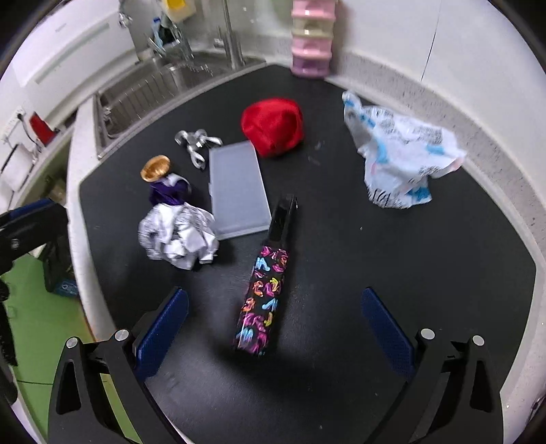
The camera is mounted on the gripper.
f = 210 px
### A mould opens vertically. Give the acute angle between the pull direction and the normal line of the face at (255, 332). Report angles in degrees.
6

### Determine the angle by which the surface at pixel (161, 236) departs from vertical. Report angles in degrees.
63

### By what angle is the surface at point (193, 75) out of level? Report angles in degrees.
82

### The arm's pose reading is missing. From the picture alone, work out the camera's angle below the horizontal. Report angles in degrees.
62

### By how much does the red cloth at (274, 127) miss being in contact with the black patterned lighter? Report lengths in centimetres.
5.0

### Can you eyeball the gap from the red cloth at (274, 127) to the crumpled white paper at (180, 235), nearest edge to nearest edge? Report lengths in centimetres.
8.2

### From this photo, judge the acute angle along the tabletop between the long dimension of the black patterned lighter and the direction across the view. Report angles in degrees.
76

